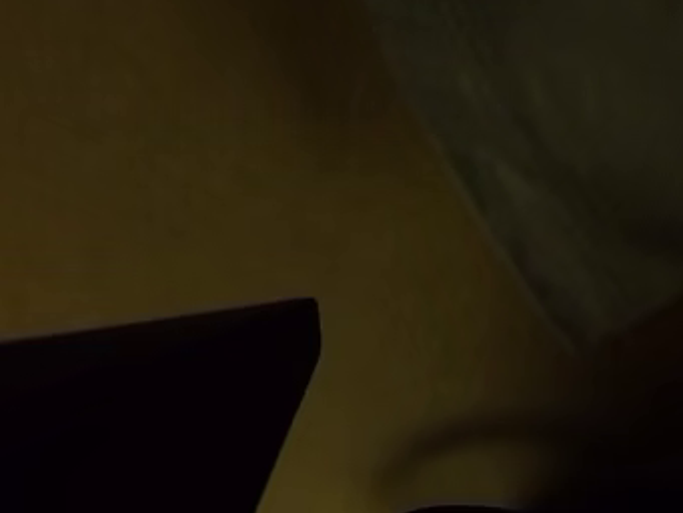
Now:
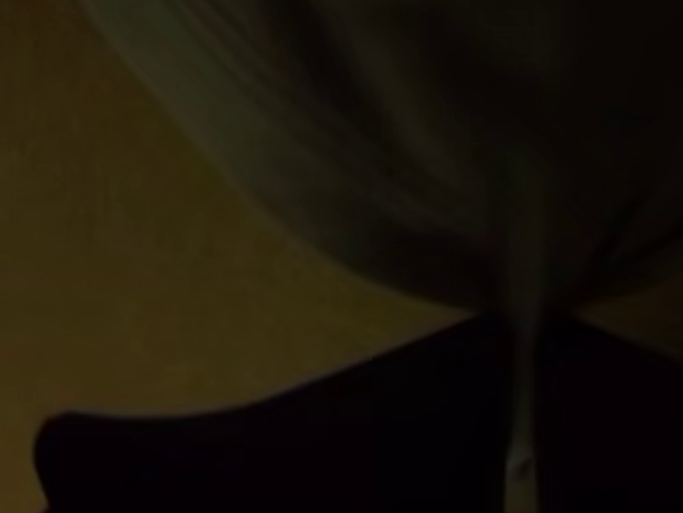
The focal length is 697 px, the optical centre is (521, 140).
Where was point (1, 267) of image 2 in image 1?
[107, 82]
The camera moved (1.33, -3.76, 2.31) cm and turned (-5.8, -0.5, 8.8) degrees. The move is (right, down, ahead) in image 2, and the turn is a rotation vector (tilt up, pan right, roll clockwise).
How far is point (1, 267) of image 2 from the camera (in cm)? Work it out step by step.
Match in image 1: (107, 82)
Lens distortion: too large to triangulate
Depth by eye ≈ 10.9 cm
